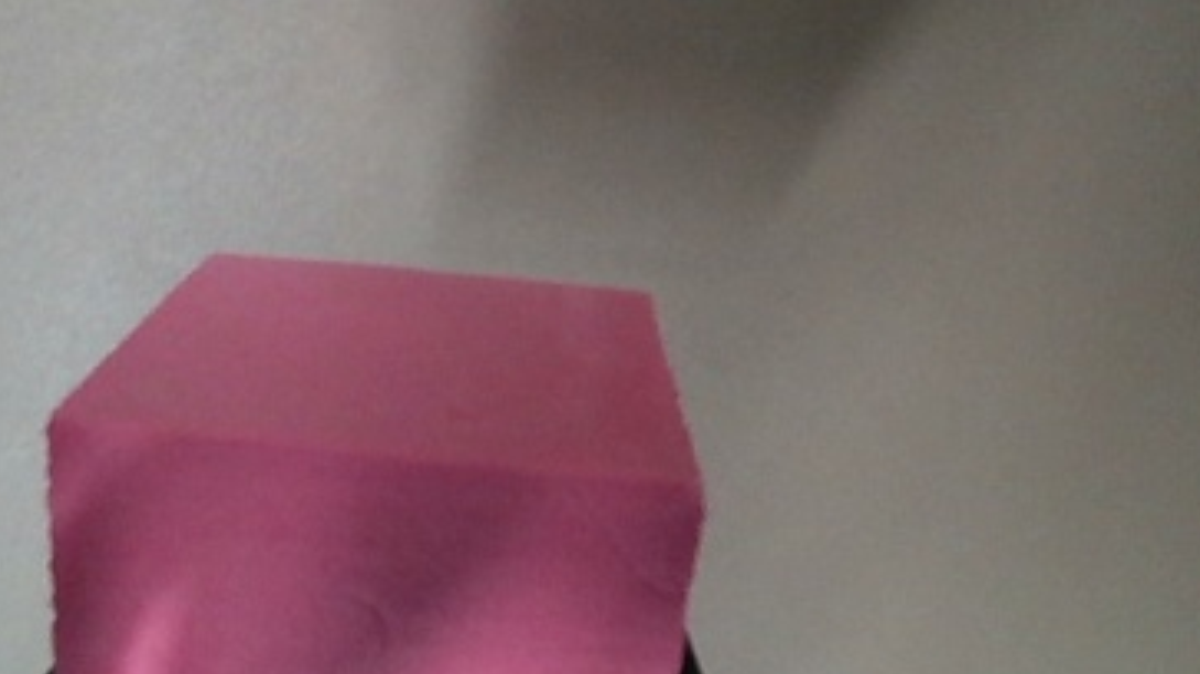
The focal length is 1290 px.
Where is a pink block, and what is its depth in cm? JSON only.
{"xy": [378, 507], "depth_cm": 11.4}
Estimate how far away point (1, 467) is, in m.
0.289
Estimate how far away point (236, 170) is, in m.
0.260
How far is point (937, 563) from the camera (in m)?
0.287
